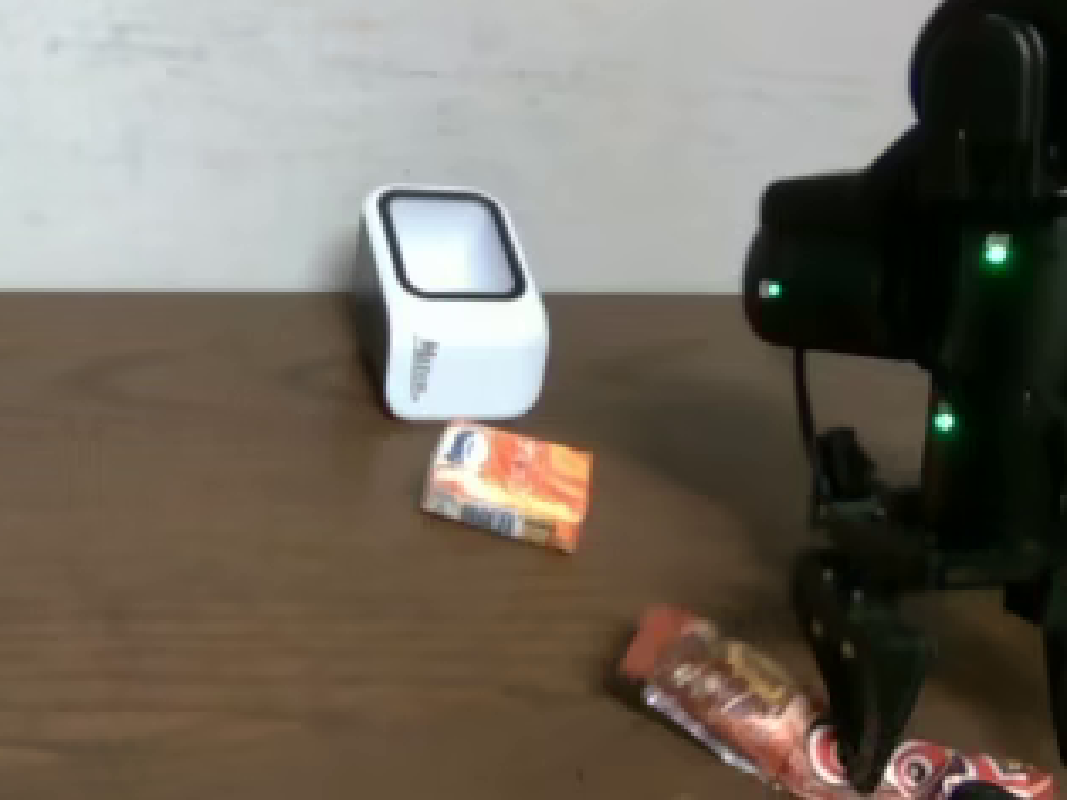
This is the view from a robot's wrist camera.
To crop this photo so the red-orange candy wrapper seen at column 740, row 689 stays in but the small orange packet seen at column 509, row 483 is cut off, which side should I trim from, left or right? left
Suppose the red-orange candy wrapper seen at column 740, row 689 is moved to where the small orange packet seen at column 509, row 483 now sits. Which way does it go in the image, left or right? left
